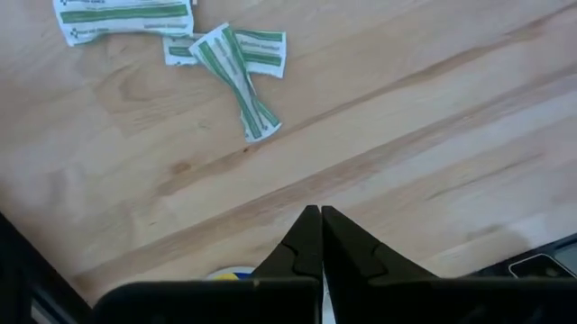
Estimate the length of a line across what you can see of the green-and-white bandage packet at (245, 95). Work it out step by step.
Real size ~ 8.6 cm
Edge pixels: (207, 34), (270, 134)
Apparent size = sqrt((270 - 207)**2 + (134 - 34)**2) = 118 px
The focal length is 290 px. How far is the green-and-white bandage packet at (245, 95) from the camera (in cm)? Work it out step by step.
Depth = focal length * real size / apparent size = 290 * 8.6 / 118 = 21.1 cm
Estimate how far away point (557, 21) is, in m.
0.231
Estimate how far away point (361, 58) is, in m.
0.229
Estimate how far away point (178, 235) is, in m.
0.269
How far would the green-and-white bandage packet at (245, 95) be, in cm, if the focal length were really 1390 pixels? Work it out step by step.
Depth = focal length * real size / apparent size = 1390 * 8.6 / 118 = 101.3 cm
